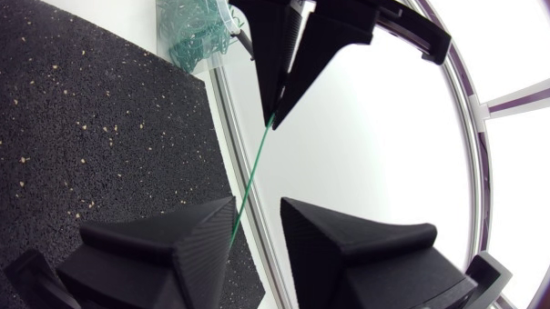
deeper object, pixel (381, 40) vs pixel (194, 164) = pixel (381, 40)
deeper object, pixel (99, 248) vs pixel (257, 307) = pixel (257, 307)
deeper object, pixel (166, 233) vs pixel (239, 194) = pixel (239, 194)
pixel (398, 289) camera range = 31mm
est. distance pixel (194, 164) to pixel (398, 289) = 385mm
